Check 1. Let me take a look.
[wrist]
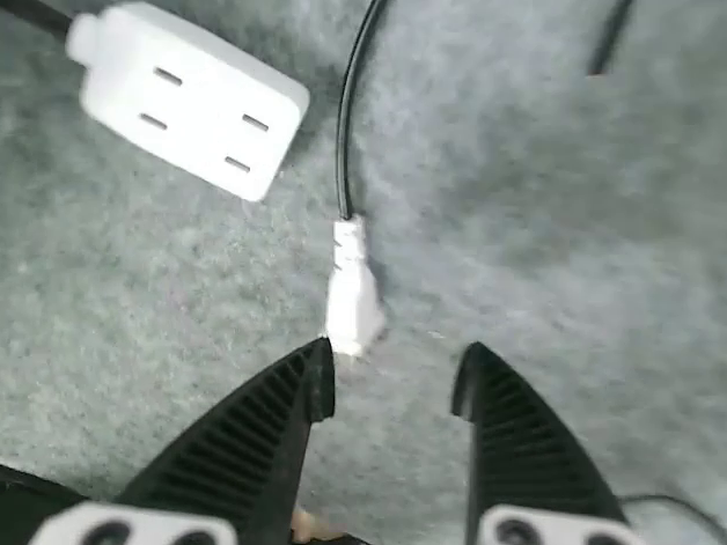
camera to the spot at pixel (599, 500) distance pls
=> 8.1 cm
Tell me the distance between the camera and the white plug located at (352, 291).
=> 15.8 cm
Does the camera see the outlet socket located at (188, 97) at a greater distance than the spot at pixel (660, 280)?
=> nope
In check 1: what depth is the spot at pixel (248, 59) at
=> 12.4 cm
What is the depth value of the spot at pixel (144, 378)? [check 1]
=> 19.4 cm
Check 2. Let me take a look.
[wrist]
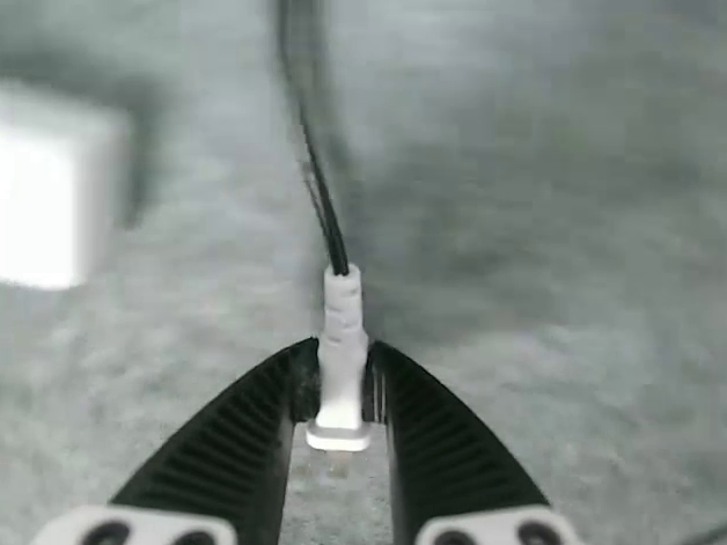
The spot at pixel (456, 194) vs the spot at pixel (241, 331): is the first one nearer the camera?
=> yep
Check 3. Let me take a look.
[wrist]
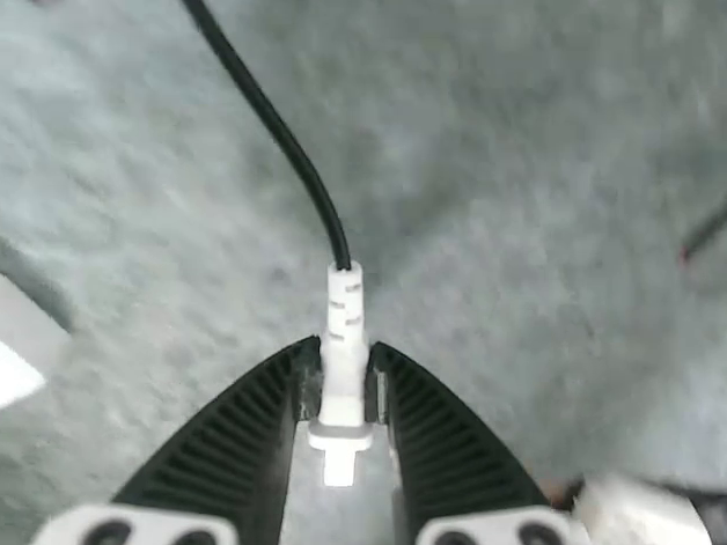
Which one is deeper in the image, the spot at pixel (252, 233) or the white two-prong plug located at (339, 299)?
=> the spot at pixel (252, 233)
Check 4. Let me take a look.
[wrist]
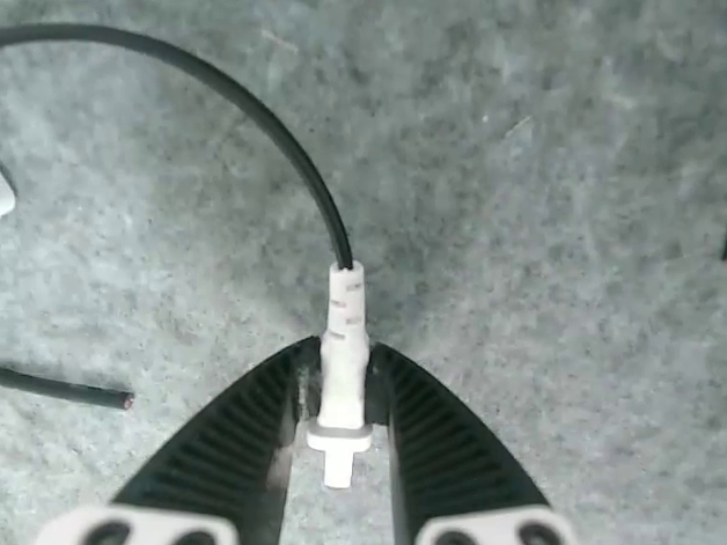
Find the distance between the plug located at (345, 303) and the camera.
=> 11.4 cm
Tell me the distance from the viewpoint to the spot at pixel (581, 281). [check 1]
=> 15.9 cm
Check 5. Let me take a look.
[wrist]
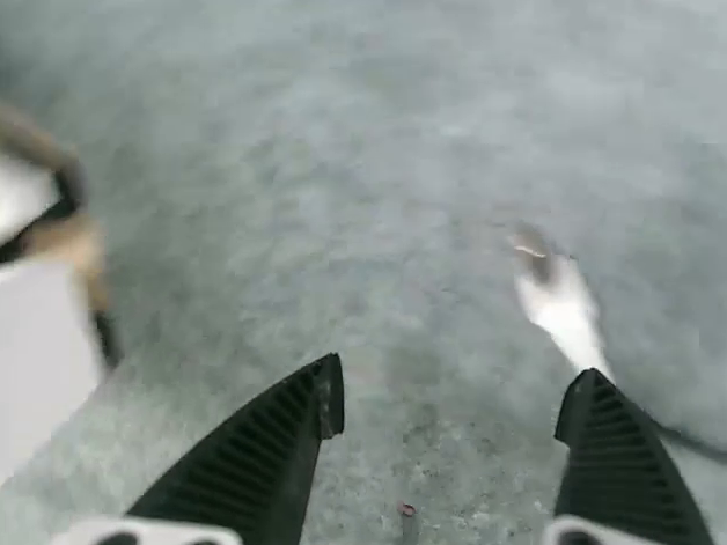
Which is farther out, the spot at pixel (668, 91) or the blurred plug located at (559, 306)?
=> the blurred plug located at (559, 306)
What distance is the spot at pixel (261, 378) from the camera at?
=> 17.4 cm
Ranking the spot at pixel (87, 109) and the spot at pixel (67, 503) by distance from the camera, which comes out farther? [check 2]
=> the spot at pixel (67, 503)
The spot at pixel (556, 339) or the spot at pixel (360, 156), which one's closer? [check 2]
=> the spot at pixel (360, 156)
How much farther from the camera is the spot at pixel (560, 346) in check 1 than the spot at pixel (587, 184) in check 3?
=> 4.4 cm
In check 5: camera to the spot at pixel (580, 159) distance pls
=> 13.3 cm
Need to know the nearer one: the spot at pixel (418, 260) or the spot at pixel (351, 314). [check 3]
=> the spot at pixel (351, 314)
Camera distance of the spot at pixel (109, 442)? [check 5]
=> 19.4 cm
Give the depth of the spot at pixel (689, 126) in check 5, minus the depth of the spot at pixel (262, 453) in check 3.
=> 3.6 cm
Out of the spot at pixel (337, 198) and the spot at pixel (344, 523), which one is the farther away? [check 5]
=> the spot at pixel (344, 523)
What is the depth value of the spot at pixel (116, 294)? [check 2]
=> 12.1 cm
